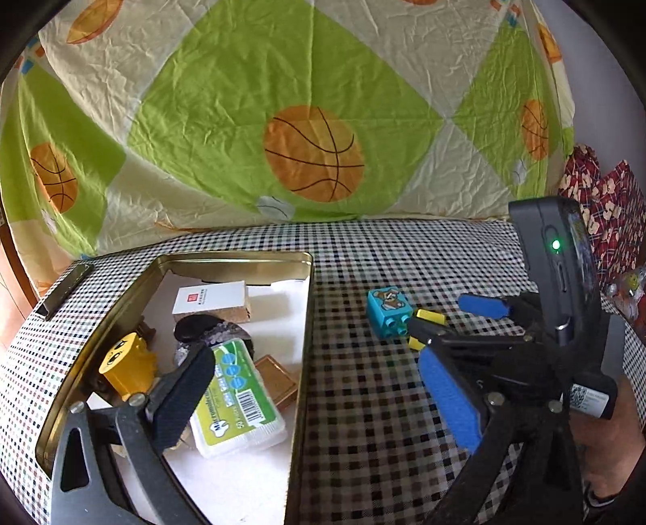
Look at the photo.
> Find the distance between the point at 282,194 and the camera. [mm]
379 millimeters.
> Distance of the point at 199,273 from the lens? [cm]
28.1 centimeters.
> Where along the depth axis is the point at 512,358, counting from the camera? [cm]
9.4 centimeters.
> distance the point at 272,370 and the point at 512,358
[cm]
16.3 centimeters.
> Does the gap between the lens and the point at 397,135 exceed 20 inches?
No.
